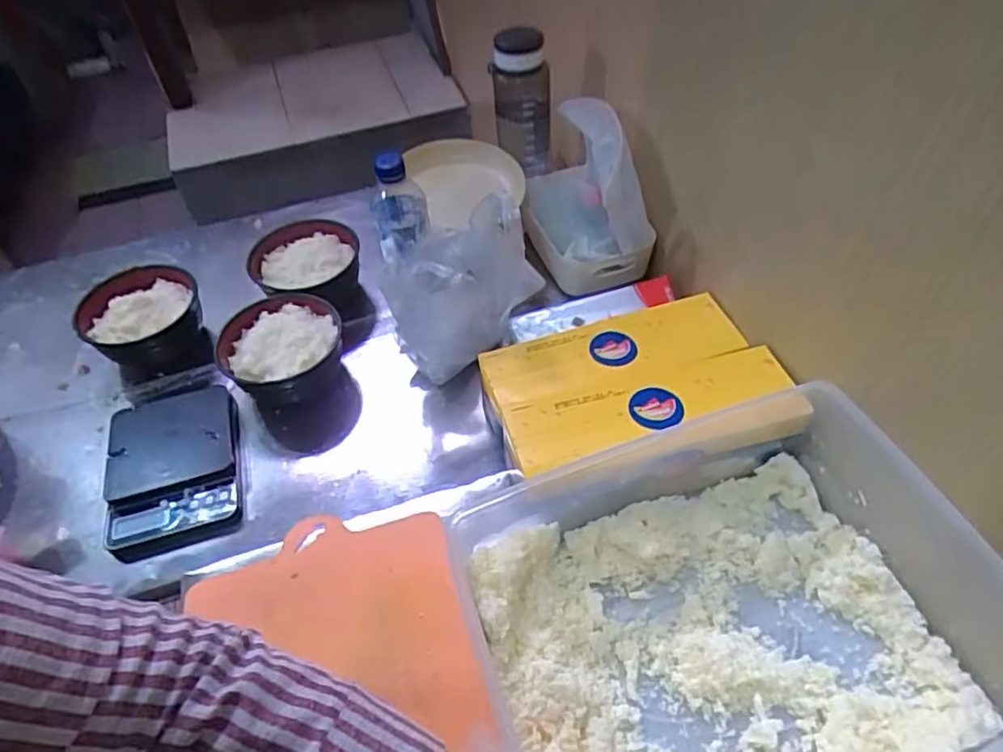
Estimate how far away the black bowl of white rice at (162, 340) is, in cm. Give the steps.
Endpoints: (72, 322), (203, 322)
Actual span ≈ 16.4 cm
Apparent span = 203 - 72 = 131 px
Focal length ≈ 640 px
Distance from the camera = focal length * actual span / apparent span = 640 * 16.4 / 131 = 80.1 cm
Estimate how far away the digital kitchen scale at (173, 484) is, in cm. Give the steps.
Endpoints: (173, 394), (173, 550)
Actual span ≈ 17.0 cm
Apparent span = 550 - 394 = 156 px
Distance from the camera = focal length * actual span / apparent span = 640 * 17.0 / 156 = 69.7 cm
